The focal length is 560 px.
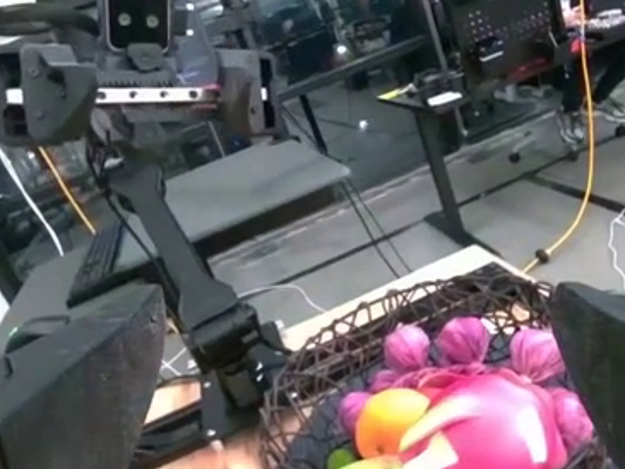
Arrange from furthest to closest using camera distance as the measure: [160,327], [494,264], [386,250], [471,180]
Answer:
[471,180] → [386,250] → [494,264] → [160,327]

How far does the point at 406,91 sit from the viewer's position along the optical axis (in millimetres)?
2617

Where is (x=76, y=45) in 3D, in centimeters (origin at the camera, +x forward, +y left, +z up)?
(34.8, 15.1, 12.1)

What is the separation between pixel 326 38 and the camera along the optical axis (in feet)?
12.046

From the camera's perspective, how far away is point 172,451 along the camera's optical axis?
0.674m

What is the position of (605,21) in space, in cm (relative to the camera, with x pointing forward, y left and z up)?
(243.2, -131.8, 95.9)

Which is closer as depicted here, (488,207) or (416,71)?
(488,207)

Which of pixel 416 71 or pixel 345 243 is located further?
pixel 416 71

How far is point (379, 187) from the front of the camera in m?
3.859

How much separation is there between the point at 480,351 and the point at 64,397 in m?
0.514

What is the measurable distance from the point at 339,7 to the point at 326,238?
1.555 meters

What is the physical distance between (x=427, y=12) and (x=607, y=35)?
1507 mm

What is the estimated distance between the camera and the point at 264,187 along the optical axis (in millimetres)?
1147

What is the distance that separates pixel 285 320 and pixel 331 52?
1957mm

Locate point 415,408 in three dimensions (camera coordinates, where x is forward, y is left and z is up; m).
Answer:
(0.448, -0.082, -0.138)

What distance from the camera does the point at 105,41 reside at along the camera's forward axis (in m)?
0.348

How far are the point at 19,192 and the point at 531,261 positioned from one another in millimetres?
3074

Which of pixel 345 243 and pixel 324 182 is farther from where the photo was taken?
pixel 345 243

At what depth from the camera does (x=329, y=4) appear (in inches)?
142.34

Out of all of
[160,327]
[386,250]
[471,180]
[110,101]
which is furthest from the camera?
[471,180]

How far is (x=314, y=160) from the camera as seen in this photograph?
120.7 centimetres

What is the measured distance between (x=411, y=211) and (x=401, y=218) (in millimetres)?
100

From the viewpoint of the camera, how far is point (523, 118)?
361.2 cm
